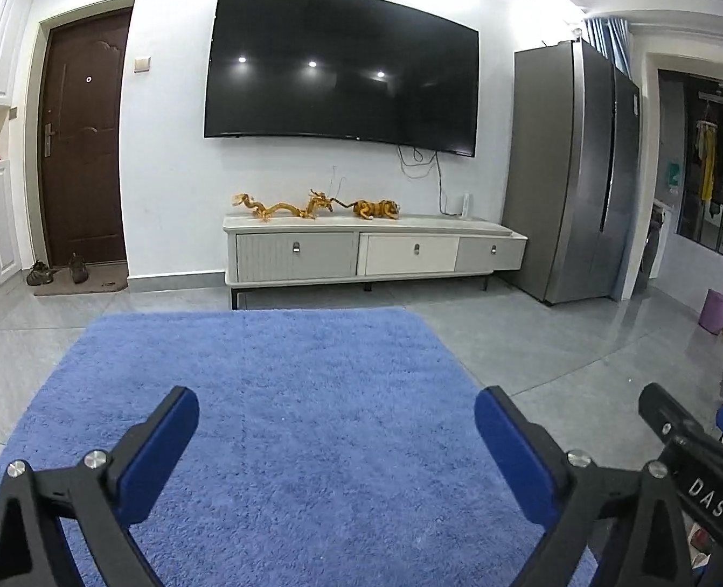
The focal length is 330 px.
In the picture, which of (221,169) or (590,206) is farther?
(590,206)

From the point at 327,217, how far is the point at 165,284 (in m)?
0.964

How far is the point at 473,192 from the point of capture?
2.052 m

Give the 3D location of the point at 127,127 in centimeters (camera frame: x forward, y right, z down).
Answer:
(119.6, -115.8, -84.3)

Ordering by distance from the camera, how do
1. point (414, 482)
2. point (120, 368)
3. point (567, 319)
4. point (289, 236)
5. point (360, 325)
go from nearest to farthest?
point (414, 482) → point (120, 368) → point (360, 325) → point (289, 236) → point (567, 319)

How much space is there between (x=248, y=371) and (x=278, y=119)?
141.8 cm

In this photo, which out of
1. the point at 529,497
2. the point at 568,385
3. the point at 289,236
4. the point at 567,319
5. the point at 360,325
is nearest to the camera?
the point at 529,497

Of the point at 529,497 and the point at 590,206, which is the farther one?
the point at 590,206

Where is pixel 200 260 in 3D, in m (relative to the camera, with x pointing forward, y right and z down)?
(1.619, -0.861, -0.178)

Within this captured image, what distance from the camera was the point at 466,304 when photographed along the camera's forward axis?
180.9cm

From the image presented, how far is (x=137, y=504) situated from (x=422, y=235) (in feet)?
5.642

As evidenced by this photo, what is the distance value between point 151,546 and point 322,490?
0.522ft

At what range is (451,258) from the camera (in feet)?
5.983

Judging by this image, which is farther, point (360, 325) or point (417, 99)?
point (417, 99)

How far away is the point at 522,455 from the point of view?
3.01 inches

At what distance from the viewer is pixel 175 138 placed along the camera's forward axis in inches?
51.96

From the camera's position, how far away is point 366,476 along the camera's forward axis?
10.66 inches

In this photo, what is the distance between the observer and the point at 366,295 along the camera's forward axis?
1.786 m

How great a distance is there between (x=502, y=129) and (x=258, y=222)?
1738 millimetres

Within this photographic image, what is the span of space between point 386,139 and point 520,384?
4.489 feet

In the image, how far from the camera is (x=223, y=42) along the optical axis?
1.141m

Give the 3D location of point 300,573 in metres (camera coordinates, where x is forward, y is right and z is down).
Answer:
(0.175, -0.039, 0.206)

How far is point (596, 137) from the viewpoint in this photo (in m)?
1.473
